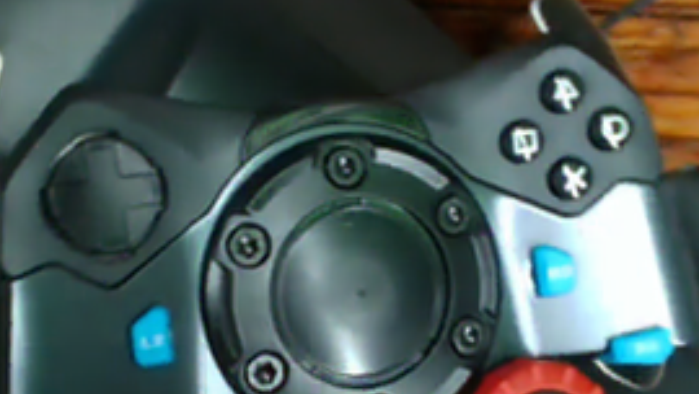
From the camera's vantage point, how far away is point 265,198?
0.847 feet

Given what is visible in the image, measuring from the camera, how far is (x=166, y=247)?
253 mm

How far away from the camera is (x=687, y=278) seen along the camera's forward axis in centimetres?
28.0

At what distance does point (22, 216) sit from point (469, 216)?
3.94 inches

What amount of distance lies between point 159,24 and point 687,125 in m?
0.185

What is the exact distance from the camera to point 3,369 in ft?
0.804

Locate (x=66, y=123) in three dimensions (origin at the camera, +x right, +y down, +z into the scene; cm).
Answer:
(-6.0, -1.6, 24.5)

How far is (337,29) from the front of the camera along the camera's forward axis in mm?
339

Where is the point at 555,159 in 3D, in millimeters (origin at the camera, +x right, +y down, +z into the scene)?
(47, -8, 275)

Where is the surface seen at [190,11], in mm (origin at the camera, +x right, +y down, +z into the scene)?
(-43, -50, 320)

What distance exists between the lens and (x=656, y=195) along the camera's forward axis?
0.914ft

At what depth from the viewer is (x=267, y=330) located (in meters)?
0.258

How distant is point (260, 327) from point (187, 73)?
0.092 m

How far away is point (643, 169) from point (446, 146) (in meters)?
0.047

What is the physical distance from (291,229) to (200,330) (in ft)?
0.099

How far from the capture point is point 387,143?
0.874 feet

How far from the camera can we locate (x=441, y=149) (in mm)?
271

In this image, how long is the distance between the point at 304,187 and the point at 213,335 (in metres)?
0.039

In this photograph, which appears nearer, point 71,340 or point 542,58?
point 71,340
